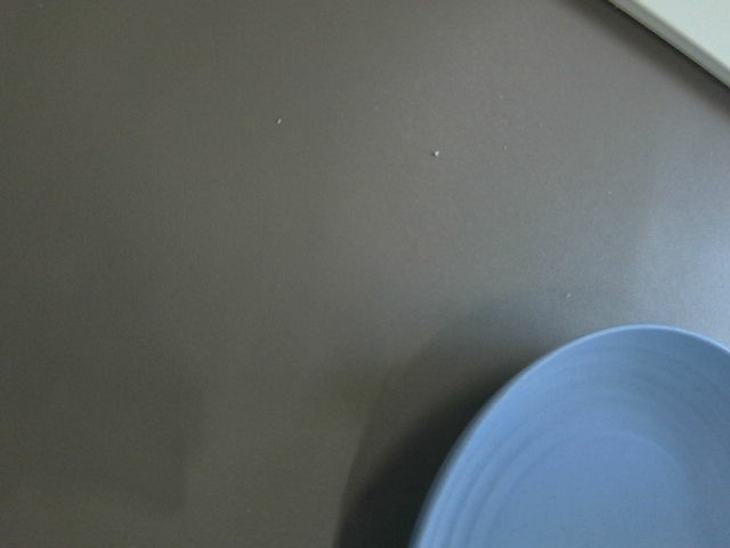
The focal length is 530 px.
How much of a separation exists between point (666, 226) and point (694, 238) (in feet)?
0.064

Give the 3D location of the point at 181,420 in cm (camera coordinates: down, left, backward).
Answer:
(4.7, 6.0, -17.4)

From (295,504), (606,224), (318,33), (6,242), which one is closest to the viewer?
(6,242)

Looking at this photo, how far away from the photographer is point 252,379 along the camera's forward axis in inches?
7.24

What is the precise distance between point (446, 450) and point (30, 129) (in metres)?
0.184

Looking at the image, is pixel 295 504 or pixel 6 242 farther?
pixel 295 504

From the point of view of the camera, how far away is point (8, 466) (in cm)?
15.5

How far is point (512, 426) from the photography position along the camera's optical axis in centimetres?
20.6

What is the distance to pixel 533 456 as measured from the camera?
21.5 centimetres

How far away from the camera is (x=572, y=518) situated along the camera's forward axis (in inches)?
8.73

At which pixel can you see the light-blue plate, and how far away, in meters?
(603, 457), 0.231 meters

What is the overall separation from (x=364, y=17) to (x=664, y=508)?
25.3cm

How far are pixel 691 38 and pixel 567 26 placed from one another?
0.242 feet

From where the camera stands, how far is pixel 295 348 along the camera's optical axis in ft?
0.625

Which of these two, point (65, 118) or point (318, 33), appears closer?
point (65, 118)

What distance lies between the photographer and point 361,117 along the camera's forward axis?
21.1 centimetres

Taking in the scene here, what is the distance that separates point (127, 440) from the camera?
167mm

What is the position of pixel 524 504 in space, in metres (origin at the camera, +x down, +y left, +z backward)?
(0.091, -0.063, -0.212)
